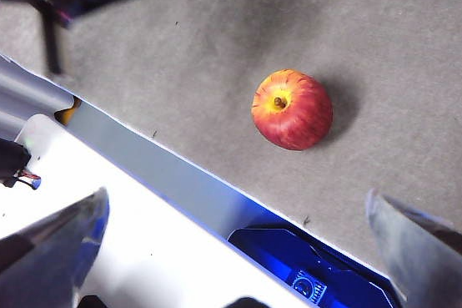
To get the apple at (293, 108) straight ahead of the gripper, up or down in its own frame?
Down.
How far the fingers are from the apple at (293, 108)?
About 19.5 cm.
